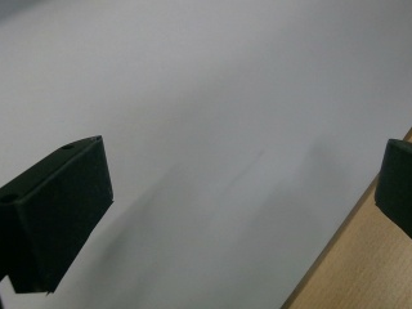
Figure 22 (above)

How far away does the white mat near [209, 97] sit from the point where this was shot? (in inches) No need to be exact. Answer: approx. 6 in
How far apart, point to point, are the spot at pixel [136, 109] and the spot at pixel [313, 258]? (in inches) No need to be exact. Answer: approx. 4 in
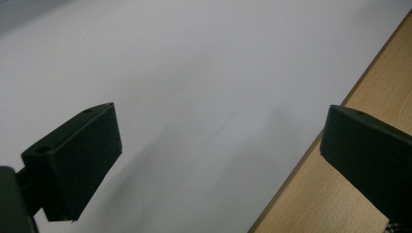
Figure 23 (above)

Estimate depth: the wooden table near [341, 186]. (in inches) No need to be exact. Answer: approx. 5 in
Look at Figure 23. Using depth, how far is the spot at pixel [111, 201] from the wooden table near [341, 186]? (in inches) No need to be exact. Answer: approx. 5 in
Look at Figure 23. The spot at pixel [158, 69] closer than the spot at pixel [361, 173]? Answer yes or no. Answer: no
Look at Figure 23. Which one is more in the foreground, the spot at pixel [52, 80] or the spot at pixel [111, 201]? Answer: the spot at pixel [111, 201]
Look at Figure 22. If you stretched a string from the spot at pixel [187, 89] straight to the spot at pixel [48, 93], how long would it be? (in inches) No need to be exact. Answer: approx. 3 in
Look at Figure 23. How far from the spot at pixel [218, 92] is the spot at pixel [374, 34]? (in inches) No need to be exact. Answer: approx. 6 in
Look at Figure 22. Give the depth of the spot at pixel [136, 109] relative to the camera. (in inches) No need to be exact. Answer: approx. 6 in
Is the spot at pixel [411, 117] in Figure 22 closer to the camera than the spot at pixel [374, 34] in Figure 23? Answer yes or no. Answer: yes
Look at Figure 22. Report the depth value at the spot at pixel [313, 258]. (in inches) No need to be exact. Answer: approx. 4 in
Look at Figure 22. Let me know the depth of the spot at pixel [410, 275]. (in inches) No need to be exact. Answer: approx. 5 in
